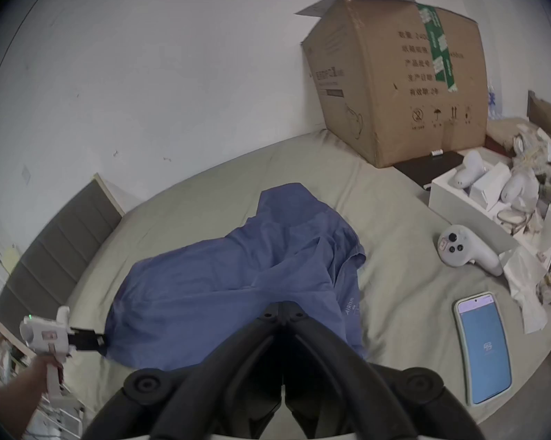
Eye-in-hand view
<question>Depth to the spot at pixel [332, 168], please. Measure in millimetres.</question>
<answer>585</answer>
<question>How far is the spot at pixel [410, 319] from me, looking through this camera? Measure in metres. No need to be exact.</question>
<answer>0.20</answer>
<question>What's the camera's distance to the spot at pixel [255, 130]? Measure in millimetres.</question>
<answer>1002</answer>
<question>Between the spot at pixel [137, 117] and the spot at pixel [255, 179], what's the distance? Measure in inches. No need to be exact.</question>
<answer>35</answer>
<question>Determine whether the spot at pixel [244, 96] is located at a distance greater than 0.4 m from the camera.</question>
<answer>yes</answer>
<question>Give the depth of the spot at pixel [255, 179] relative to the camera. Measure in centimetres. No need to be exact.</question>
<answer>71</answer>
